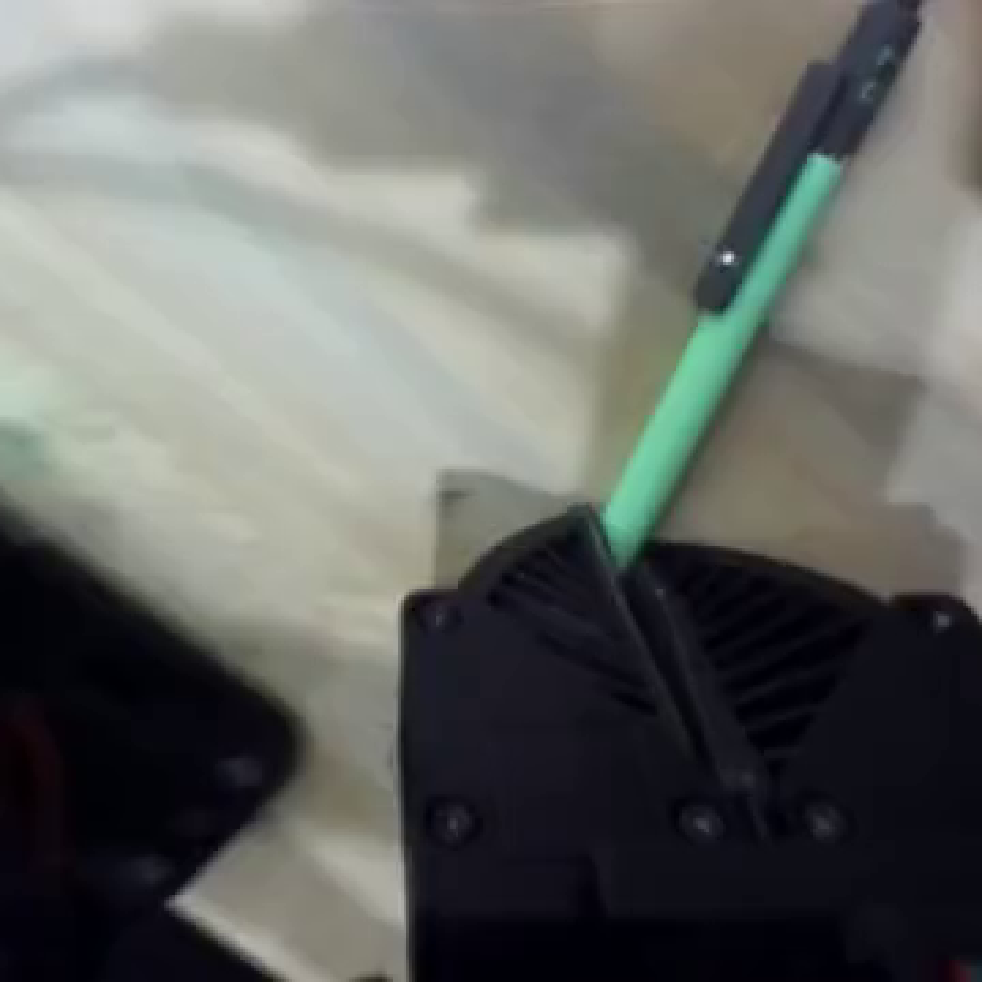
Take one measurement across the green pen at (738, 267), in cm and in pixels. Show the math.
True size ≈ 1.6 cm
Edges: (711, 253), (781, 290)
Size in pixels = √((781 - 711)² + (290 - 253)²) = 79 px
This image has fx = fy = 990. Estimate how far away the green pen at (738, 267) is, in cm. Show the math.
Depth = focal length × true size / size in pixels = 990 × 1.6 / 79 = 20.1 cm
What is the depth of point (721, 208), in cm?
18.8
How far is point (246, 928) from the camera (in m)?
0.26
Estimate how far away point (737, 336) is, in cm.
19.4
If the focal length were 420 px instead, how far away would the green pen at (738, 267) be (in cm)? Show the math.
Depth = focal length × true size / size in pixels = 420 × 1.6 / 79 = 8.5 cm
